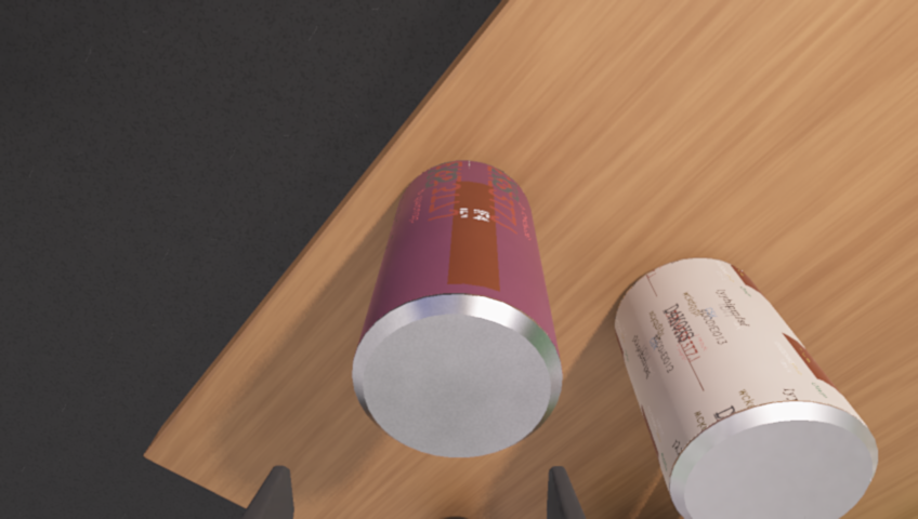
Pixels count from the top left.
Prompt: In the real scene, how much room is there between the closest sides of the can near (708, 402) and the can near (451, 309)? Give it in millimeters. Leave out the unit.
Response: 58

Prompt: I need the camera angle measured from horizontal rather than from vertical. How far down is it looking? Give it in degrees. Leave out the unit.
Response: 61

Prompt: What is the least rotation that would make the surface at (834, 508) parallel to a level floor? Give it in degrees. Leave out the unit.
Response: 0

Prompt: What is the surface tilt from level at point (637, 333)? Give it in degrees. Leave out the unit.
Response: 90

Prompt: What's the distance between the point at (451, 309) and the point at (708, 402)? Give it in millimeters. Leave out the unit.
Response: 111

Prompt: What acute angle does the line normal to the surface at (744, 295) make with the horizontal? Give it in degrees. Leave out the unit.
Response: 0

